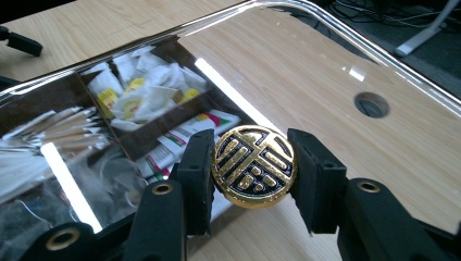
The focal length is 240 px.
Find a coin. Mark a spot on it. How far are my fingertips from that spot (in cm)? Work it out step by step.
Where the fingertips would meet: at (248, 144), depth ≈ 11.2 cm
Coin: at (253, 160), depth ≈ 8.9 cm
Forward = object depth − fingertip depth = 8.9 − 11.2 = -2.3 cm
Right of the fingertips ≈ 0.0 cm
Down from the fingertips ≈ 0.5 cm
Distance = √(forward² + right² + down²) = √((-2.3)² + 0.0² + 0.5²) = 2.4 cm
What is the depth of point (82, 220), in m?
0.194
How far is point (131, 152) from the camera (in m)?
0.232
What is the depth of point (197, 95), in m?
0.293
